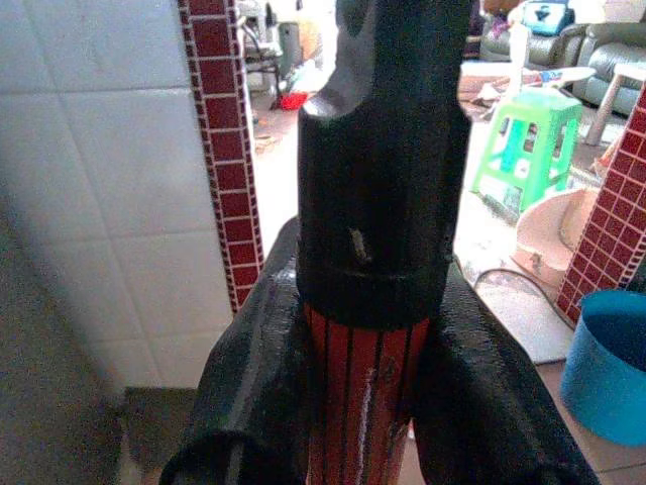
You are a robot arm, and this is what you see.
[request] Estimate depth: the red dustpan handle near <365, 403>. Reply in plain English.
[reply] The distance between the lens and the red dustpan handle near <365, 403> is 67 mm.
[request] Find the depth of point <379, 417>. Reply in plain English.
[reply] The depth of point <379, 417> is 70 mm.
[request] Estimate the camera's range to point <89, 164>. Reply in plain English.
[reply] Relative to the camera, point <89, 164> sits at a depth of 617 mm.
[request] how far apart point <379, 417> and the red dustpan handle near <365, 403>
Reply in plain English.
[reply] A straight line from point <379, 417> to the red dustpan handle near <365, 403> would be 5 mm long.
[request] Point <568, 107> is further than point <109, 216> by how much? Reply in plain English.
[reply] Point <568, 107> is farther from the camera than point <109, 216> by 881 mm.
[request] Is point <218, 259> more than 400 mm from where the picture was taken? (Y/N)
[reply] Y
